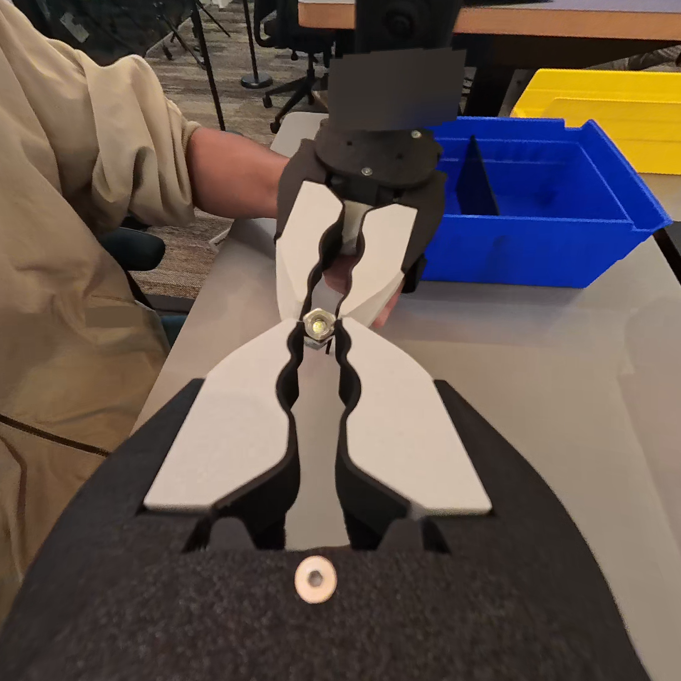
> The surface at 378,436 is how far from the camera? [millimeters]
78 millimeters
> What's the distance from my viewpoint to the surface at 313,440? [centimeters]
30.7 centimeters
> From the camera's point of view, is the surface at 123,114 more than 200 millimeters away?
yep
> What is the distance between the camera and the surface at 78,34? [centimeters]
278.5 centimeters
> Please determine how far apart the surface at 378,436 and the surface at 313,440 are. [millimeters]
243 millimeters
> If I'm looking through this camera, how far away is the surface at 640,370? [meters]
0.365 meters
